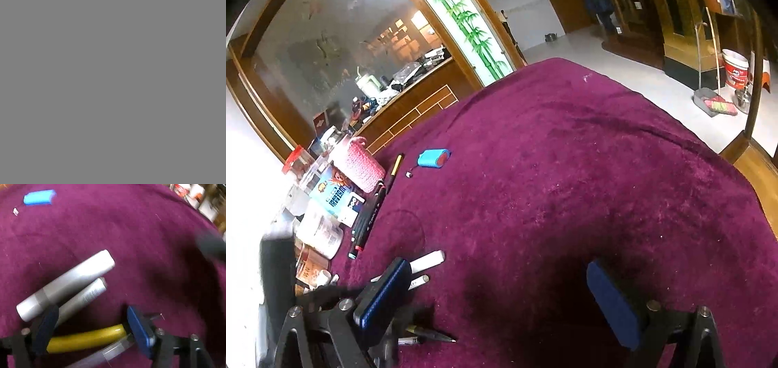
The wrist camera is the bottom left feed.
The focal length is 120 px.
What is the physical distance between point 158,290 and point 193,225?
0.191 m

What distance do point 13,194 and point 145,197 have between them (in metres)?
0.367

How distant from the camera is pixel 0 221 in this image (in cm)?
16.8

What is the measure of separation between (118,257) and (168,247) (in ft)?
0.281

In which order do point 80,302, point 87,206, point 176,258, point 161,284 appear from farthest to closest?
1. point 87,206
2. point 176,258
3. point 161,284
4. point 80,302

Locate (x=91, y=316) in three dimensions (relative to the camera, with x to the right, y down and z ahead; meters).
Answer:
(-0.022, 0.044, 0.126)

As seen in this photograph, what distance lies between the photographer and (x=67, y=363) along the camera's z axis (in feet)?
0.333

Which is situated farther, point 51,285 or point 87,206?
point 87,206

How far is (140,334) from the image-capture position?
85mm

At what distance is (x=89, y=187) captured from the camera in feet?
0.753

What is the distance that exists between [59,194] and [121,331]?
10.93 inches

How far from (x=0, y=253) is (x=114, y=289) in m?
0.191

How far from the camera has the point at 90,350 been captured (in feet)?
0.362

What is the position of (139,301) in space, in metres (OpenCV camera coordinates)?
(0.032, 0.030, 0.140)

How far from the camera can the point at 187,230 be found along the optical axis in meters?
0.207

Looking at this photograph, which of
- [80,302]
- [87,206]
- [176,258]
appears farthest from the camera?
[87,206]

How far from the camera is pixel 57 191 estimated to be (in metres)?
0.216

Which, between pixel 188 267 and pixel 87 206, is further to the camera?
pixel 87 206

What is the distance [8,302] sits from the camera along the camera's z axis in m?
0.115

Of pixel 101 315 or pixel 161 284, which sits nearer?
pixel 101 315

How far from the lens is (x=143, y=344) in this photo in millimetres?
78

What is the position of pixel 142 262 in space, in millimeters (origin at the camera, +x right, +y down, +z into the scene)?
(40, -18, 161)

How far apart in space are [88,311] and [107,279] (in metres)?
0.043
